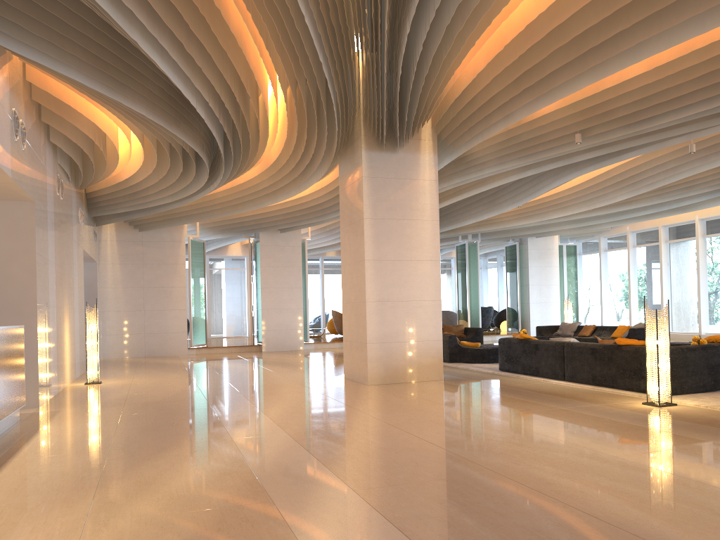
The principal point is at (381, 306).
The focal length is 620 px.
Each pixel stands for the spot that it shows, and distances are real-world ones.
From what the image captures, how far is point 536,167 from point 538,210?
609cm

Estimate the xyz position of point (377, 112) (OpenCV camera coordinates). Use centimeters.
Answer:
(-6, -294, 944)

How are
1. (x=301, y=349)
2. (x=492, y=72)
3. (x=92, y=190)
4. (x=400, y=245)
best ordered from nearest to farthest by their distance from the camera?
(x=492, y=72), (x=400, y=245), (x=92, y=190), (x=301, y=349)

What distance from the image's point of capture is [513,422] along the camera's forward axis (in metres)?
5.97

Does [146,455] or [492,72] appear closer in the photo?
[146,455]

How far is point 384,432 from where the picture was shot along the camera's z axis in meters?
5.65

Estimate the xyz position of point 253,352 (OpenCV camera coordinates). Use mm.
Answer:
(-3735, 1359, 18179)

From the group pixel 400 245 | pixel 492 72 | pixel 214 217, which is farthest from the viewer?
pixel 214 217

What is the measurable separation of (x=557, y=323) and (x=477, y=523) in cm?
1954

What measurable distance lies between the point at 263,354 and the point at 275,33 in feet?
39.2

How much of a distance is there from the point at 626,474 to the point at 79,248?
11.7 meters

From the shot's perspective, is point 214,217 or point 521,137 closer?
point 521,137

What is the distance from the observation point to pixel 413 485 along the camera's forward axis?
392 cm

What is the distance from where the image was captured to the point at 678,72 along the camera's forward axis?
24.7ft

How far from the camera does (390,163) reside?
950 centimetres

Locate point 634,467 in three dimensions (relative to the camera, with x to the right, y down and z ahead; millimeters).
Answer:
(1706, 1092, 4206)

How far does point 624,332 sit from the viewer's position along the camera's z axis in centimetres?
1467

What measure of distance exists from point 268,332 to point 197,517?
49.8 feet

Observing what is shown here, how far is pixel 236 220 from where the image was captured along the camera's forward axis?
17.8m

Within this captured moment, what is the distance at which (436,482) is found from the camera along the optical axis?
3970mm

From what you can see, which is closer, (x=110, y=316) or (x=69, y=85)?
(x=69, y=85)

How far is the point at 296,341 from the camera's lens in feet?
61.3

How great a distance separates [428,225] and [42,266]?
18.0 ft
